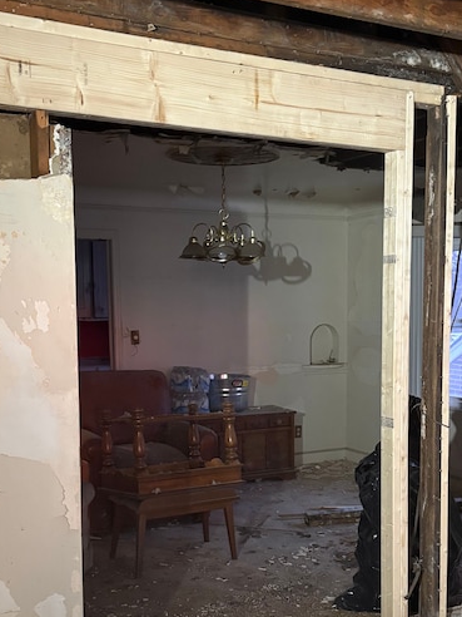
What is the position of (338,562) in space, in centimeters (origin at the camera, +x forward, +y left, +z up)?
(480, -68, -161)

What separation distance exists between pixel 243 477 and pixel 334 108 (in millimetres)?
4555

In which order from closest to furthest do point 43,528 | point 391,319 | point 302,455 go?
point 43,528 → point 391,319 → point 302,455

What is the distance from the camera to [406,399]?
133 inches

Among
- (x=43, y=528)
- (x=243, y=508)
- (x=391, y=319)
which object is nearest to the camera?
(x=43, y=528)

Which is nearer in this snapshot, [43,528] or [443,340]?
[43,528]

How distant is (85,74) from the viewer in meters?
2.77

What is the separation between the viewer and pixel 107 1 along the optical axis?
278 centimetres

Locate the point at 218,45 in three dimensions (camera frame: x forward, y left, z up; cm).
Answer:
(300, 4, 97)

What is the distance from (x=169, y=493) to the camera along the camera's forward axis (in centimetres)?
460

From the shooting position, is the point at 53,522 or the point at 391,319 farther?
the point at 391,319

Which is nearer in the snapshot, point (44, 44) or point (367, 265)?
point (44, 44)

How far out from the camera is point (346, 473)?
7.47m

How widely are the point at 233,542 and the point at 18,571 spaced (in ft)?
7.96

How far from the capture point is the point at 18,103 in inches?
105

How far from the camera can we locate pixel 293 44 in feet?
10.2

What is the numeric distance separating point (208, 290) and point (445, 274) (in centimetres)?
440

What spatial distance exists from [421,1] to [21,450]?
2.05 metres

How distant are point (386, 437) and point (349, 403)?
4819 mm

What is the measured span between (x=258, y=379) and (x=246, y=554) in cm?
305

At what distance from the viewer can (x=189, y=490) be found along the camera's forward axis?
469cm

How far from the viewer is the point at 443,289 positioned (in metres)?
3.47

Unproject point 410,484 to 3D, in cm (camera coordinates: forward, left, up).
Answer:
(388, -92, -90)
